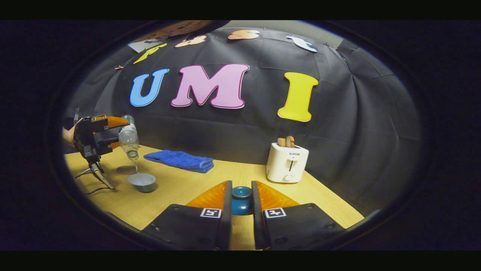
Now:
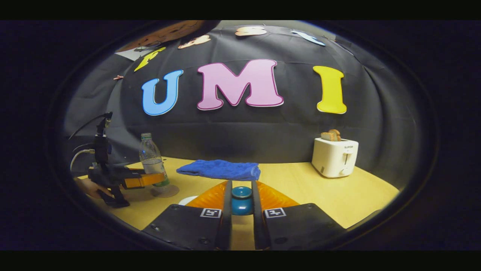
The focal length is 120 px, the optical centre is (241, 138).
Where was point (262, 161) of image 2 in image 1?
[218, 158]
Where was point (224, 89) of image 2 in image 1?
[195, 90]
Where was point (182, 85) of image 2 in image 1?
[164, 82]
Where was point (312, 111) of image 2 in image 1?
[273, 117]
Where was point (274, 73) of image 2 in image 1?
[243, 78]
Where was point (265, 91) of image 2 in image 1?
[229, 94]
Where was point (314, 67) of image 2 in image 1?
[286, 74]
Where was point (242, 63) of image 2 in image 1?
[218, 67]
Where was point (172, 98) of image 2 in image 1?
[154, 93]
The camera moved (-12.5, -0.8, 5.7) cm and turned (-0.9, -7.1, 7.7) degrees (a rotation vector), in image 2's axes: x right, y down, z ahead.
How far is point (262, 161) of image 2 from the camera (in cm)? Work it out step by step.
Match in image 1: (218, 158)
Lens distortion: small
Corrected for the turn = (218, 158) rotated by (0.9, 7.1, -7.7) degrees = (236, 158)
Disparity in x = 236 - 262 = -26 px
Pixels from centre = 236 - 241 = -5 px
Depth = (focal length · move right - pixels from centre · move ahead) / disparity = (120 · (-12.5) - (-5) · 5.7) / (-26) = (-1500 - (-28.5)) / (-26) = -1471.5 / (-26) = 56.6 cm
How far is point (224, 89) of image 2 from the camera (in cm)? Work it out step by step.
Match in image 1: (195, 90)
Lens distortion: too large to triangulate
Depth ≈ 50.3 cm
